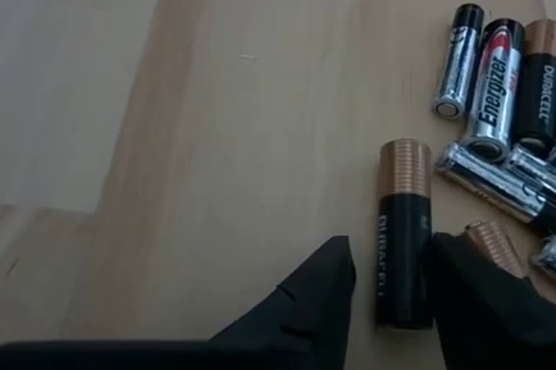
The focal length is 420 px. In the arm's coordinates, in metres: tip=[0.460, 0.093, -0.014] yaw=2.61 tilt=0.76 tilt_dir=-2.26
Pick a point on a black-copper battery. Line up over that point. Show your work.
Black-copper battery: pixel (536, 110)
Where the gripper would land: (381, 252)
Error right in the picture ~ 0.044 m
Error up in the picture ~ 0.041 m
Picture right, in the arm's axes = (cos(yaw), sin(yaw)) = (cos(2.61), sin(2.61)) = (-0.862, 0.507)
Picture up, in the arm's axes = (-sin(yaw), cos(yaw)) = (-0.507, -0.862)
Move = error right * picture right + error up * picture up = 0.044 * (-0.862, 0.507) + 0.041 * (-0.507, -0.862) = (-0.059, -0.013) m
Target = tip + move = (0.460, 0.093) + (-0.059, -0.013) = (0.401, 0.080) m
Distance to move = sqrt((-0.059)**2 + (-0.013)**2) = 0.060 m
Lined up before moving (within 0.02 m)? 0.060 >= 0.02, so no
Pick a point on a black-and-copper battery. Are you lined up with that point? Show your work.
Black-and-copper battery: pixel (405, 170)
Where the gripper would land: (381, 252)
Error right in the picture ~ 0.004 m
Error up in the picture ~ 0.020 m
Picture right, in the arm's axes = (cos(yaw), sin(yaw)) = (cos(2.61), sin(2.61)) = (-0.862, 0.507)
Picture up, in the arm's axes = (-sin(yaw), cos(yaw)) = (-0.507, -0.862)
Move = error right * picture right + error up * picture up = 0.004 * (-0.862, 0.507) + 0.020 * (-0.507, -0.862) = (-0.014, -0.015) m
Target = tip + move = (0.460, 0.093) + (-0.014, -0.015) = (0.446, 0.078) m
Distance to move = sqrt((-0.014)**2 + (-0.015)**2) = 0.021 m
Lined up (within 0.02 m)? 0.021 >= 0.02, so no
